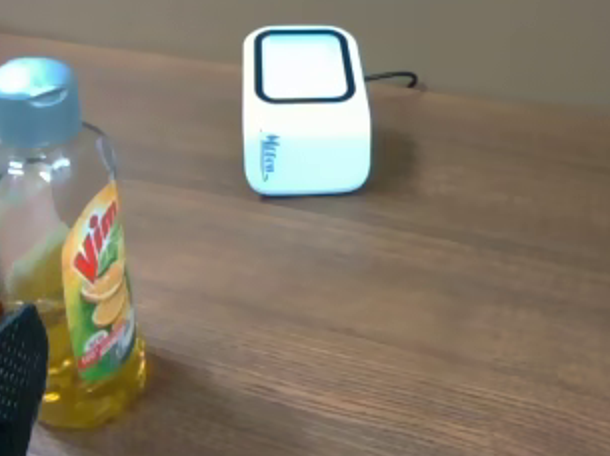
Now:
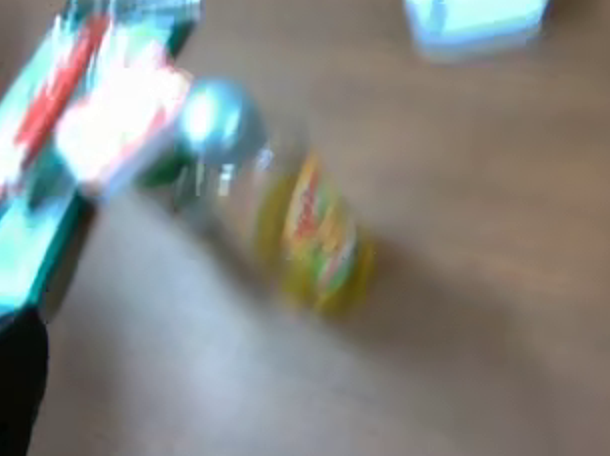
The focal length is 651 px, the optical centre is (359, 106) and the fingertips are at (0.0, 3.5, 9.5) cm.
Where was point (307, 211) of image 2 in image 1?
[91, 245]
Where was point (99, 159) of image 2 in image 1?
out of view
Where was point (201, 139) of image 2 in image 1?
[10, 92]
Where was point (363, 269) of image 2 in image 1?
[133, 374]
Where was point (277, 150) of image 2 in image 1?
[78, 156]
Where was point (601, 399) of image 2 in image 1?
out of view
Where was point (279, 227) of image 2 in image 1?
[56, 246]
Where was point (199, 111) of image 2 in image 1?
[18, 68]
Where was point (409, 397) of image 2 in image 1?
out of view
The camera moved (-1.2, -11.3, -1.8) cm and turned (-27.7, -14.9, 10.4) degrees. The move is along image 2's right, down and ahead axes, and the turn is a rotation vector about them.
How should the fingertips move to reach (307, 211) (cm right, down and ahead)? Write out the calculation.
Match in image 1: (91, 245)
Lens distortion: small
With the camera's turn undone = (91, 245) rotated by (27.7, 14.9, -10.4) degrees = (274, -46)
Parallax in y = -46 - 211 = -257 px
Pixels from centre = -46 - 106 = -152 px
Depth = (focal length * move down - pixels from centre * move ahead) / parallax = (651 * (-11.3) - (-152) * (-1.8)) / (-257) = (-7356.3 - 273.6) / (-257) = -7629.9 / (-257) = 29.7 cm
Right of the camera = (x - centre x) * depth / focal length = (307 - 359) * 29.7 / 651 = -2.4 cm
Down from the camera = (y - centre y) * depth / focal length = (211 - 106) * 29.7 / 651 = 4.8 cm
From the fingertips = (right, down, depth) - fingertips = (-2.4, 4.8, 29.7) - (0.0, 3.5, 9.5) = (-2.4, 1.3, 20.2) cm
Is that point where the fingertips would close? no
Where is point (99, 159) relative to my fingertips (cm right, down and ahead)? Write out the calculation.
Match in image 1: out of view, so can't triangulate
Estimated depth ~ 32.8 cm
Right of the camera = (x - centre x) * depth / focal length = (99 - 359) * 32.8 / 651 = -13.1 cm
Down from the camera = (y - centre y) * depth / focal length = (159 - 106) * 32.8 / 651 = 2.7 cm
From the fingertips = (right, down, depth) - fingertips = (-13.1, 2.7, 32.8) - (0.0, 3.5, 9.5) = (-13.1, -0.8, 23.3) cm
Is that point where the fingertips would close? no
